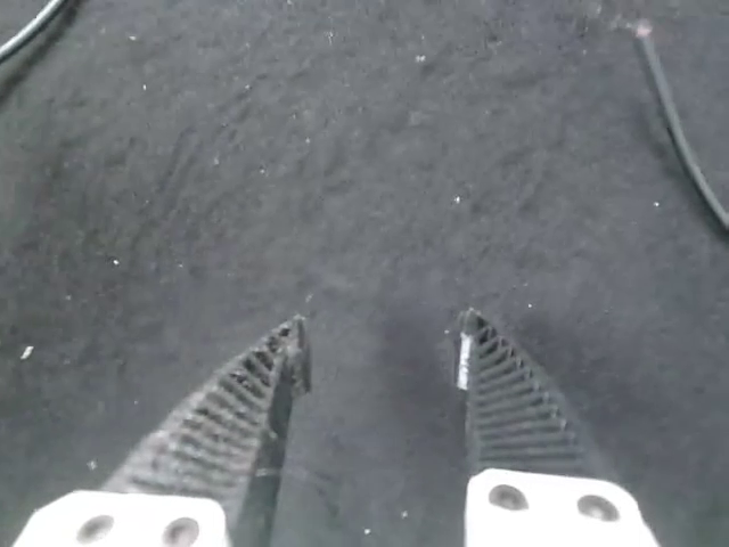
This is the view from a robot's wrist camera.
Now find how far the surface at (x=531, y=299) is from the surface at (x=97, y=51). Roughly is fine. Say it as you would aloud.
Sixteen centimetres
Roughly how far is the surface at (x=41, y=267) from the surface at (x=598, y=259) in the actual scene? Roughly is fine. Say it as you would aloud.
Seventeen centimetres
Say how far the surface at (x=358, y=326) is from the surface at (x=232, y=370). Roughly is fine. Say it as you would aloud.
Five centimetres
